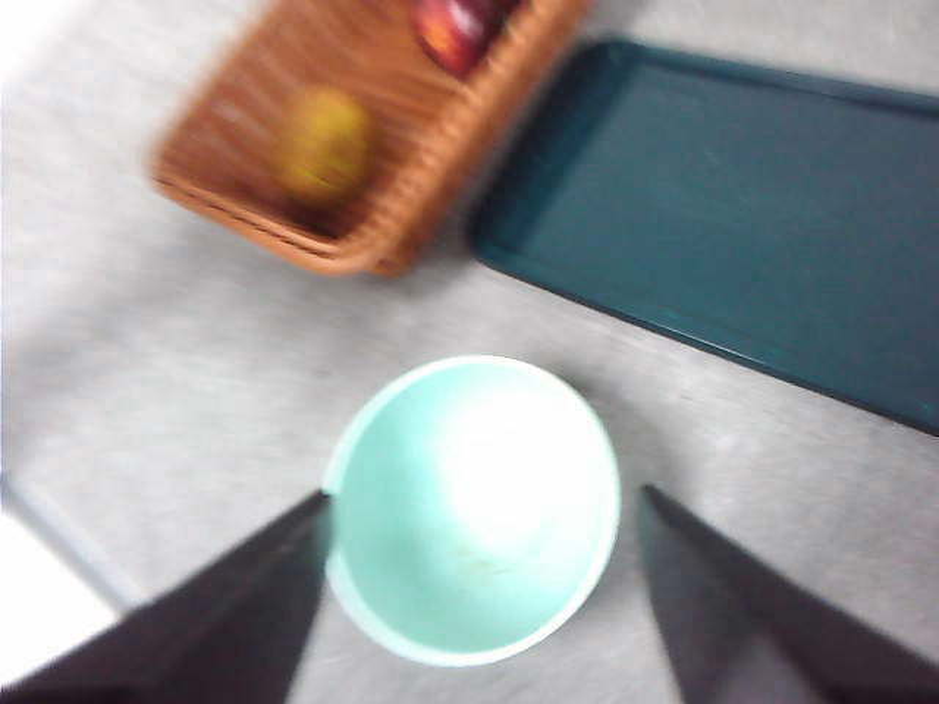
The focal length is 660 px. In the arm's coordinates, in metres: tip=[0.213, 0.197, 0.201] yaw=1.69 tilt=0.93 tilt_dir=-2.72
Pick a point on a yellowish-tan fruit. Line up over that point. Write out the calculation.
Yellowish-tan fruit: pixel (326, 143)
Spot straight below the gripper: (639, 624)
Gap right in the picture: about -0.135 m
Gap up in the picture: about 0.244 m
Picture right, in the arm's axes = (cos(yaw), sin(yaw)) = (cos(1.69), sin(1.69)) = (-0.119, 0.993)
Picture up, in the arm's axes = (-sin(yaw), cos(yaw)) = (-0.993, -0.119)
Move = gap right * picture right + gap up * picture up = -0.135 * (-0.119, 0.993) + 0.244 * (-0.993, -0.119) = (-0.226, -0.163) m
New position = tip + move = (0.213, 0.197) + (-0.226, -0.163) = (-0.013, 0.034) m
Length of the move = sqrt((-0.226)^2 + (-0.163)^2) = 0.279 m
Lined up to begin with (within 0.02 m)? 0.279 >= 0.02, so no
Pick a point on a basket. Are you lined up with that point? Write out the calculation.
Basket: pixel (367, 132)
Spot straight below the gripper: (639, 624)
Gap right in the picture: about -0.118 m
Gap up in the picture: about 0.259 m
Picture right, in the arm's axes = (cos(yaw), sin(yaw)) = (cos(1.69), sin(1.69)) = (-0.119, 0.993)
Picture up, in the arm's axes = (-sin(yaw), cos(yaw)) = (-0.993, -0.119)
Move = gap right * picture right + gap up * picture up = -0.118 * (-0.119, 0.993) + 0.259 * (-0.993, -0.119) = (-0.243, -0.148) m
New position = tip + move = (0.213, 0.197) + (-0.243, -0.148) = (-0.030, 0.049) m
Length of the move = sqrt((-0.243)^2 + (-0.148)^2) = 0.285 m
Lined up (within 0.02 m)? 0.285 >= 0.02, so no
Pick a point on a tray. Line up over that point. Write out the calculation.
Tray: pixel (734, 220)
Spot straight below the gripper: (639, 624)
Gap right in the picture: about 0.067 m
Gap up in the picture: about 0.182 m
Picture right, in the arm's axes = (cos(yaw), sin(yaw)) = (cos(1.69), sin(1.69)) = (-0.119, 0.993)
Picture up, in the arm's axes = (-sin(yaw), cos(yaw)) = (-0.993, -0.119)
Move = gap right * picture right + gap up * picture up = 0.067 * (-0.119, 0.993) + 0.182 * (-0.993, -0.119) = (-0.189, 0.045) m
New position = tip + move = (0.213, 0.197) + (-0.189, 0.045) = (0.024, 0.242) m
Length of the move = sqrt((-0.189)^2 + 0.045^2) = 0.194 m
Lined up to begin with (within 0.02 m)? 0.194 >= 0.02, so no
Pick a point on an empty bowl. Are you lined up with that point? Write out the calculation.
Empty bowl: pixel (470, 506)
Spot straight below the gripper: (639, 624)
Gap right in the picture: about -0.072 m
Gap up in the picture: about 0.053 m
Picture right, in the arm's axes = (cos(yaw), sin(yaw)) = (cos(1.69), sin(1.69)) = (-0.119, 0.993)
Picture up, in the arm's axes = (-sin(yaw), cos(yaw)) = (-0.993, -0.119)
Move = gap right * picture right + gap up * picture up = -0.072 * (-0.119, 0.993) + 0.053 * (-0.993, -0.119) = (-0.044, -0.078) m
New position = tip + move = (0.213, 0.197) + (-0.044, -0.078) = (0.169, 0.119) m
Length of the move = sqrt((-0.044)^2 + (-0.078)^2) = 0.090 m
Lined up (within 0.02 m)? 0.090 >= 0.02, so no
